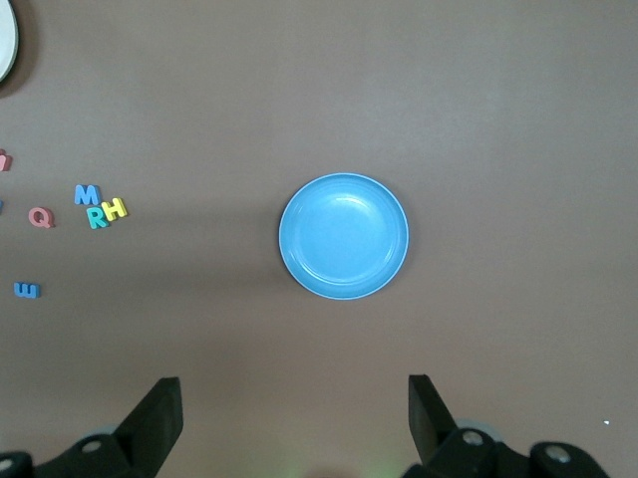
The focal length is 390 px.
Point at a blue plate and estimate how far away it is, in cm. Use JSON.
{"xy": [344, 233], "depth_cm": 60.5}
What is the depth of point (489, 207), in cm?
59.5
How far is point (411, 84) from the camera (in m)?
0.564
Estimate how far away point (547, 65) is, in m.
0.552
